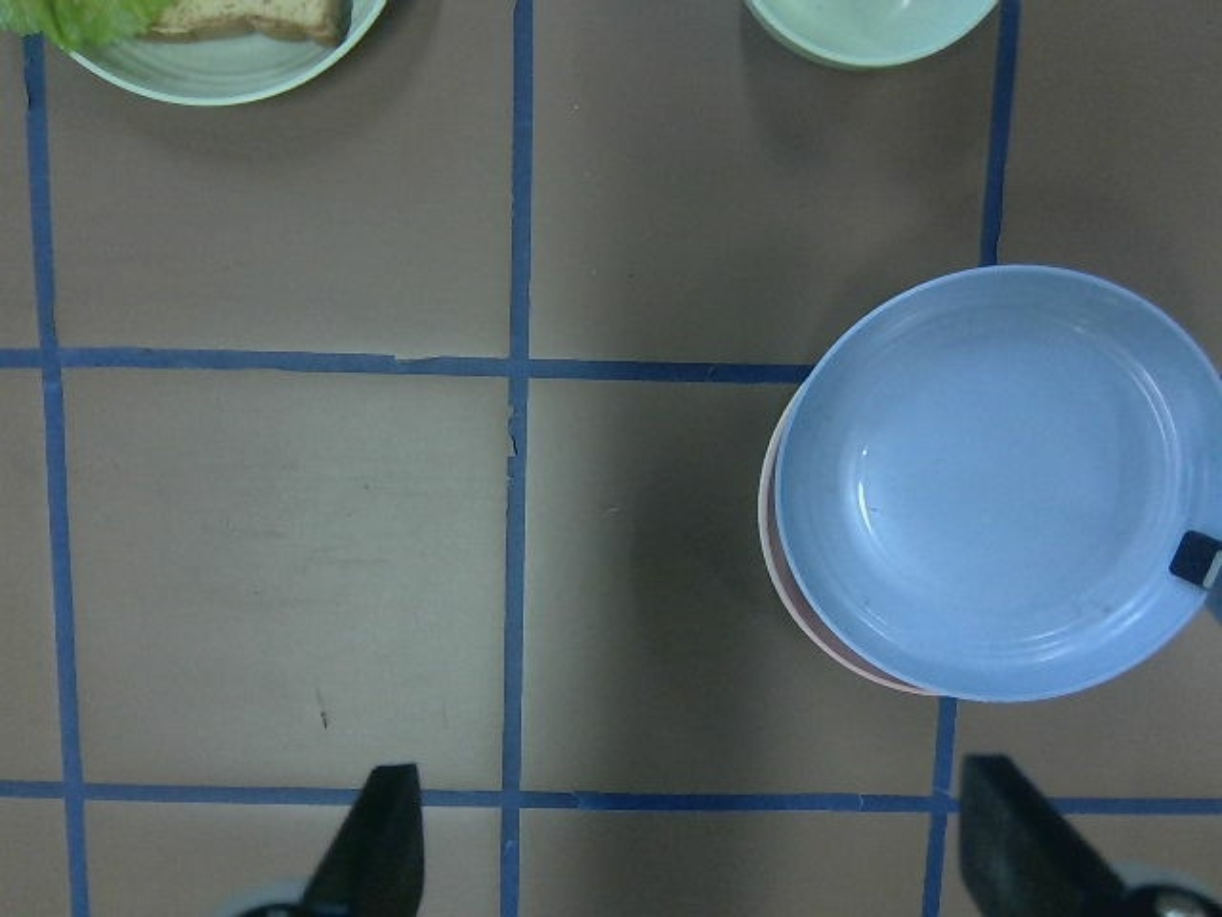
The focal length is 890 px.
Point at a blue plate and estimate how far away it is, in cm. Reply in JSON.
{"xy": [999, 463], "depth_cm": 47.1}
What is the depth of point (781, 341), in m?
0.465
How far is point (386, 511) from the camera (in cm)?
47.1
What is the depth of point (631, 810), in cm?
49.6
